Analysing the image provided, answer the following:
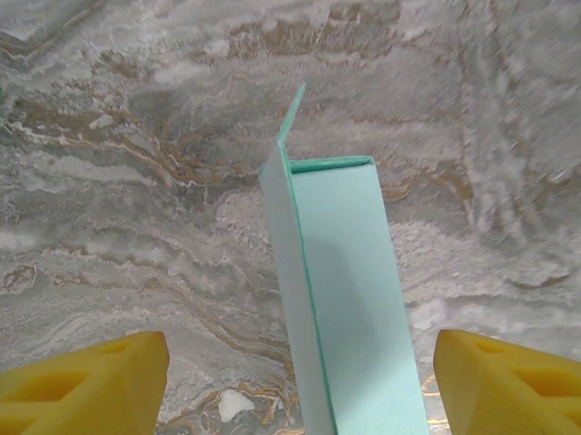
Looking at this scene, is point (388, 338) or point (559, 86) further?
point (559, 86)

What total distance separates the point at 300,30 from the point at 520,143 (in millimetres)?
167

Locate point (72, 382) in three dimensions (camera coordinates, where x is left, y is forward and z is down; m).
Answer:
(0.045, 0.071, 0.033)

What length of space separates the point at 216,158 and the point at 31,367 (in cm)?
17.9

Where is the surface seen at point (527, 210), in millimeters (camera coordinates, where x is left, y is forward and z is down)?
(-151, 228, -5)

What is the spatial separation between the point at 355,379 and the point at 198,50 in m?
0.229

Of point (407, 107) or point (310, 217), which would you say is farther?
point (407, 107)

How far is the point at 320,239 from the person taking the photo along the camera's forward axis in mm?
119

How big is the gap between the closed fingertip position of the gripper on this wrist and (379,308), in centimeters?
4.0

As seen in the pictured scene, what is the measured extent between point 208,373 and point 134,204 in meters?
0.119

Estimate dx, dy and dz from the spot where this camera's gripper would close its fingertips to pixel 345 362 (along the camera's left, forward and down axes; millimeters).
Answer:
(-15, 22, 12)

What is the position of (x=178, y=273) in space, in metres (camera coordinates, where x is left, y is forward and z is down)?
(0.075, 0.228, 0.035)

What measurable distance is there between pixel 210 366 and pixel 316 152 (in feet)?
0.499

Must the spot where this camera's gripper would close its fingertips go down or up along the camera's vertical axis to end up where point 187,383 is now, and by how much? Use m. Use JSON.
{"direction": "down", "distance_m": 0.068}

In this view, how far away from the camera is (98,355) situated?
0.076m

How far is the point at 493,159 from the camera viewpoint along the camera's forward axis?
9.15 inches

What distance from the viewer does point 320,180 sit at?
0.123m

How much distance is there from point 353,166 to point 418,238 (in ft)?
0.393

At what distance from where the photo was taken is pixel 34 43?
0.808 feet

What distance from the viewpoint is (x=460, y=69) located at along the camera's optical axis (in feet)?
0.786

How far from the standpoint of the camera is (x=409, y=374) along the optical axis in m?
0.122

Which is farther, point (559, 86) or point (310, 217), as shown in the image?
point (559, 86)

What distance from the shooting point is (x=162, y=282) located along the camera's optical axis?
0.747 feet

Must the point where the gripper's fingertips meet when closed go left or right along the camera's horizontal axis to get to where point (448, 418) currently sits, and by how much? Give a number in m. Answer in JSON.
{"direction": "right", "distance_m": 0.037}

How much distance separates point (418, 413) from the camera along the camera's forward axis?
120 mm
